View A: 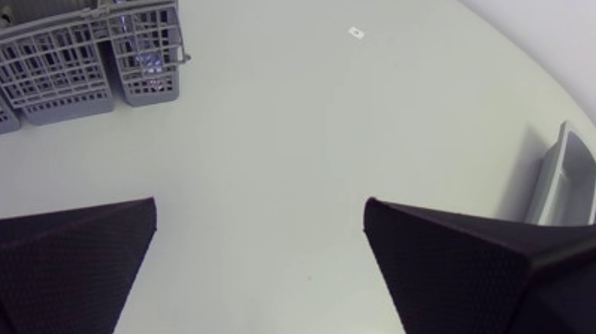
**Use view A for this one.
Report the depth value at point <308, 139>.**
30.9 cm

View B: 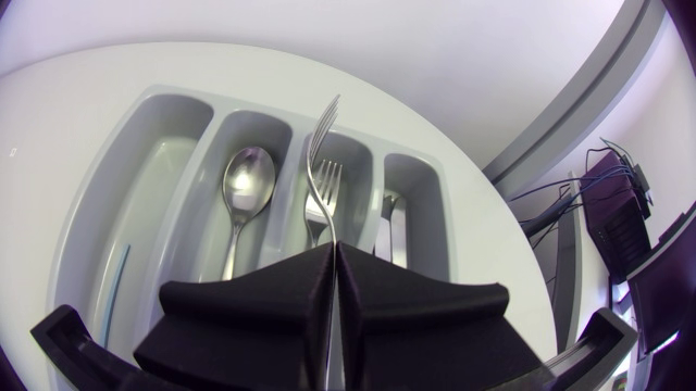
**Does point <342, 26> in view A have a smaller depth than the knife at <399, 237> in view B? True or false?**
false

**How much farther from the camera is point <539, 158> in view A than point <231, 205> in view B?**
19.8 cm

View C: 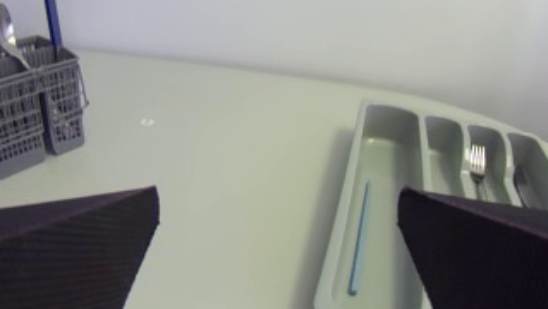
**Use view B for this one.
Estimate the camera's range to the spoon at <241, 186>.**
18.6 cm

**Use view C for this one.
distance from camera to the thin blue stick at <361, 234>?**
38.7 cm

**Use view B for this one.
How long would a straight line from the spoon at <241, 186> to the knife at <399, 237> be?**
14.5 cm

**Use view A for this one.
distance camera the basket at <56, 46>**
18.4 cm

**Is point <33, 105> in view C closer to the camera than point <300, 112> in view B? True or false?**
false

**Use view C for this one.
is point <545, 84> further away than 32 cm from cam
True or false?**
true

